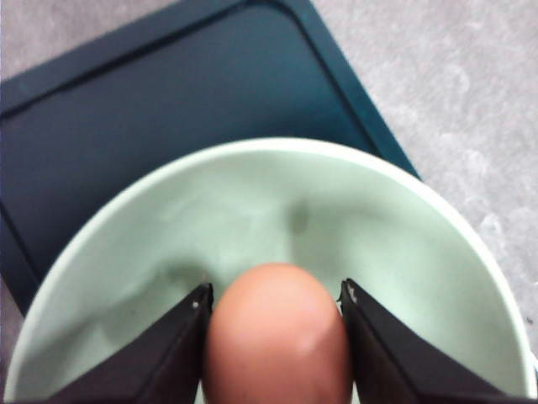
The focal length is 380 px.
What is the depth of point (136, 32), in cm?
16.4
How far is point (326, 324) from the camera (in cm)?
10.5
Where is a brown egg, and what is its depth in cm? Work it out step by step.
Pixel: (277, 347)
Edge pixels: (208, 333), (345, 333)
Size in the image = 345 - 208 = 137 px
Real size: about 3.8 cm
Depth = focal length * real size / size in the image = 380 * 3.8 / 137 = 10.5 cm
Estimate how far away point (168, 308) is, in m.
0.139
